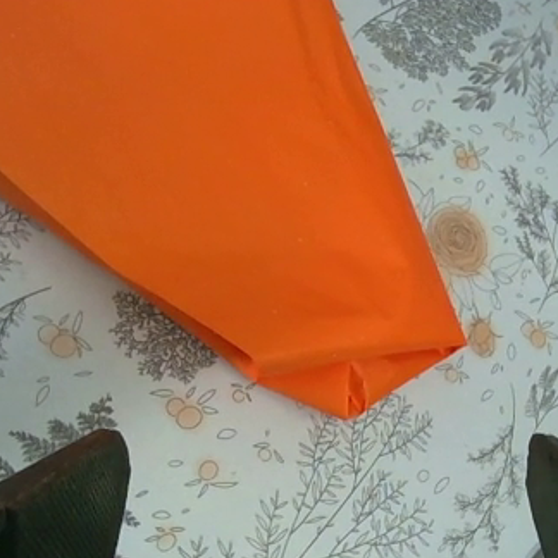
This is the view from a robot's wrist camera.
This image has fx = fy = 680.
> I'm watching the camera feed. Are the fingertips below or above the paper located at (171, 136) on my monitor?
In the image, the fingertips are below the paper located at (171, 136).
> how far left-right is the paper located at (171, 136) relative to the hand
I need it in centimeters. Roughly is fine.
Seen from the wrist camera, the paper located at (171, 136) is offset from the fingertips by 6 centimeters left.
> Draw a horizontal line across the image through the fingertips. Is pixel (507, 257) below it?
No.
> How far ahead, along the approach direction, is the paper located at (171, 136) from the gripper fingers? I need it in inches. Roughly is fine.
For the fingertips to be even with the paper located at (171, 136), the arm must advance 7 inches.
